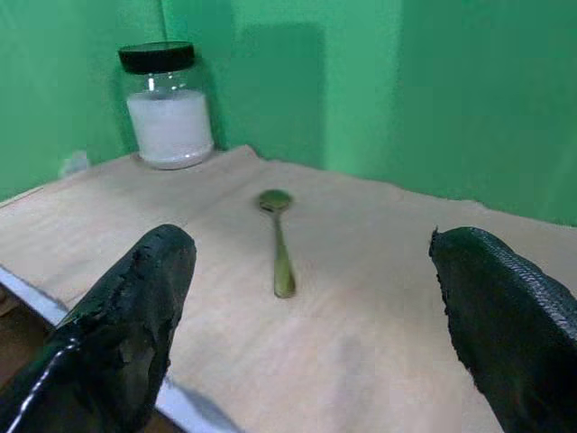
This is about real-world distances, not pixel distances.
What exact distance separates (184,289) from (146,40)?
1.740 ft

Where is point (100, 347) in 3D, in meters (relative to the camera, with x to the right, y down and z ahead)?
(-0.031, 0.022, 0.059)

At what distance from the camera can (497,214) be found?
365mm

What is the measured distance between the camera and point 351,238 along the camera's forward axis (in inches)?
13.48

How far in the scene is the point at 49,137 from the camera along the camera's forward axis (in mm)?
466

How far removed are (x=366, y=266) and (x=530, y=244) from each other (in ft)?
0.489

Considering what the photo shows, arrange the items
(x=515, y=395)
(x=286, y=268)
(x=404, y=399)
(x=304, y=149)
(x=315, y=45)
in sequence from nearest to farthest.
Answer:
(x=515, y=395), (x=404, y=399), (x=286, y=268), (x=315, y=45), (x=304, y=149)

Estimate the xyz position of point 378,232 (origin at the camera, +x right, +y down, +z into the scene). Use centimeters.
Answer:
(8.6, 1.7, 34.9)

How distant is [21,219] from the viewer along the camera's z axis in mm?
404

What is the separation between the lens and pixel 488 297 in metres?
0.075

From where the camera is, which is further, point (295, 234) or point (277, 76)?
point (277, 76)

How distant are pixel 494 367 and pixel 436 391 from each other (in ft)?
0.514

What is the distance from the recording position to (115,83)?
19.93 inches

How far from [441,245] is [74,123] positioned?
0.521 m

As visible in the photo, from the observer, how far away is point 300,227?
36.1 cm

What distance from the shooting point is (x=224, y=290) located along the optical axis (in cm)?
28.8

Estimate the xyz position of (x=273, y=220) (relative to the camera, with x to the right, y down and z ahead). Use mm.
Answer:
(-15, 7, 375)

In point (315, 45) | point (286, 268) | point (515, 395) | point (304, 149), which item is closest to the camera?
point (515, 395)

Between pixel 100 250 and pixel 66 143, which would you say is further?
pixel 66 143

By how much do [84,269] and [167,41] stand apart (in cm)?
37.0

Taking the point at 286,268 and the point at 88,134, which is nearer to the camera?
the point at 286,268

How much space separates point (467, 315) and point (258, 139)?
0.457m

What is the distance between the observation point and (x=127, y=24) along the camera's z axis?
1.626ft
